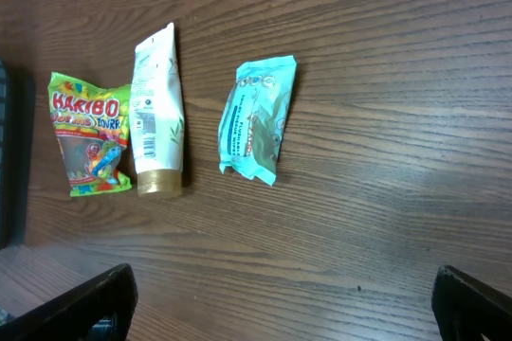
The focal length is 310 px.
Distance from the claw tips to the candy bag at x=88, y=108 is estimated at 0.44 m.
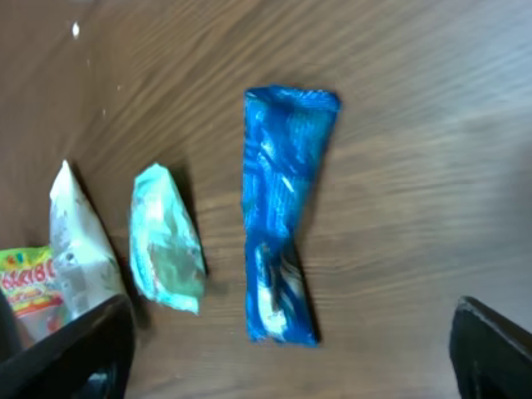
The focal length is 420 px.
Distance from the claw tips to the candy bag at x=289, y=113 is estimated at 0.18 m.
